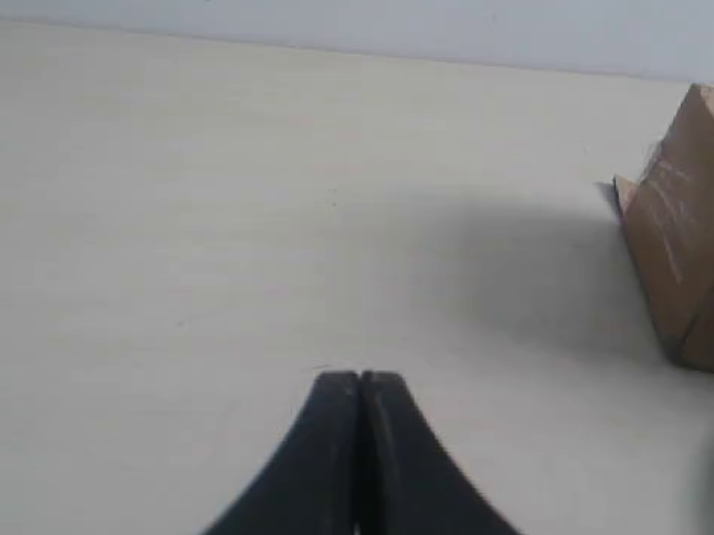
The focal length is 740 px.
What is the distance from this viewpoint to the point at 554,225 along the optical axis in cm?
49.5

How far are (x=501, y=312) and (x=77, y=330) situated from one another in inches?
8.77

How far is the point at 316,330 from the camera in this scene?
388 millimetres

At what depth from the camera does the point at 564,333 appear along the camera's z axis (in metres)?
0.413

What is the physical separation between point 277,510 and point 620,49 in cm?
72.3

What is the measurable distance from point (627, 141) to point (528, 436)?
13.58 inches

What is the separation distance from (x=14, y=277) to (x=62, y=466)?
0.125 m

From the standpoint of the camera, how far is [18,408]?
0.327 metres

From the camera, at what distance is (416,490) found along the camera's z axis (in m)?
0.083

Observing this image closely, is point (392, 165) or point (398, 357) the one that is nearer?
point (398, 357)

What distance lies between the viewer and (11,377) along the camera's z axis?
33.9cm

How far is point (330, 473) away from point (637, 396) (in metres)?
0.333

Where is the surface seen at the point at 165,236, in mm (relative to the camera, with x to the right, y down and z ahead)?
(-111, -18, 431)

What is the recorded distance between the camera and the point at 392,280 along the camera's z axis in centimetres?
42.8

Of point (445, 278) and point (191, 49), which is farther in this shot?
point (191, 49)

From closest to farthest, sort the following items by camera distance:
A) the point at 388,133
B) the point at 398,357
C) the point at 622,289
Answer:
1. the point at 398,357
2. the point at 622,289
3. the point at 388,133

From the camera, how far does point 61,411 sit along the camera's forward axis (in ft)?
1.078

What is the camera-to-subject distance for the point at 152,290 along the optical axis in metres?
0.395

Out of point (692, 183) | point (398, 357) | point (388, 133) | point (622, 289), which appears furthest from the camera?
point (388, 133)

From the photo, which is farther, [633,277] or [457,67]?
[457,67]

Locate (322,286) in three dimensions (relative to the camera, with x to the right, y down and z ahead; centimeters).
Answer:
(-1.9, 1.0, 41.5)

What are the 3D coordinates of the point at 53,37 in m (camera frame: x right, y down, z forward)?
(-0.253, -0.193, 0.618)

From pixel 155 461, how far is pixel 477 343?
173mm
